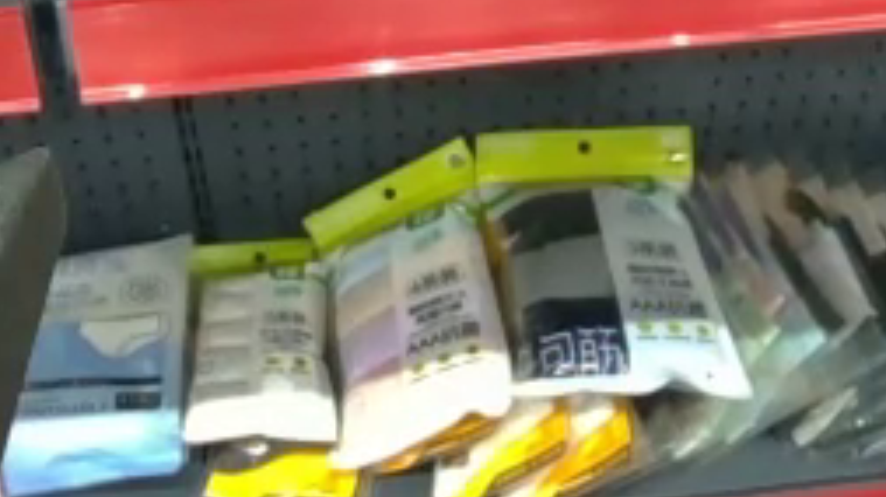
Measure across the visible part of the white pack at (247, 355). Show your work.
True size ≈ 8.6 cm
Endpoints: (194, 355), (323, 355)
Apparent size = 323 - 194 = 129 px
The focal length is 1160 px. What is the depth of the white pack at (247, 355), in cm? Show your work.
Distance from the camera = focal length * true size / apparent size = 1160 * 8.6 / 129 = 77.3 cm
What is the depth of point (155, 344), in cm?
77.6
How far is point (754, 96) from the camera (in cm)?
84.9
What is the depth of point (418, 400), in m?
0.708
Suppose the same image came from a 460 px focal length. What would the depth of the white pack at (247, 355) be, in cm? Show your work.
Distance from the camera = focal length * true size / apparent size = 460 * 8.6 / 129 = 30.7 cm
